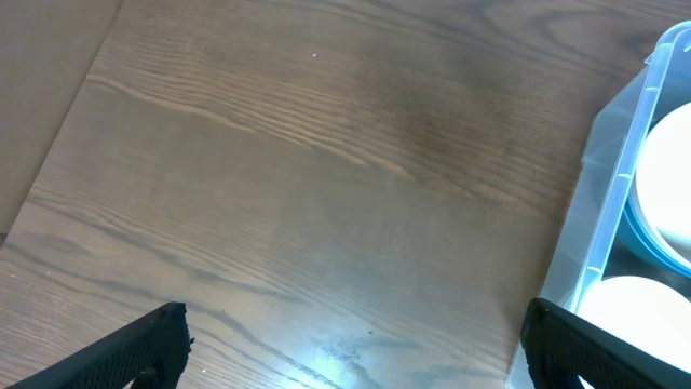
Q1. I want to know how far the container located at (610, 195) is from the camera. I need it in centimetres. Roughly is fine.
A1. about 27 cm

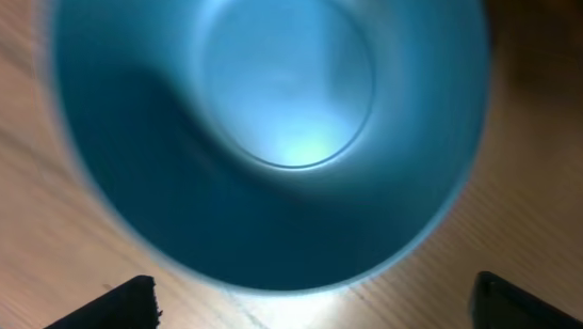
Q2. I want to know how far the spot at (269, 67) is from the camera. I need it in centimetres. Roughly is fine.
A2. about 18 cm

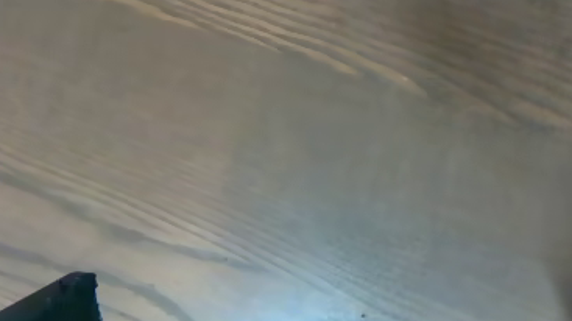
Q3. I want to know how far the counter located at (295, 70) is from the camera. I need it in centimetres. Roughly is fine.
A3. about 45 cm

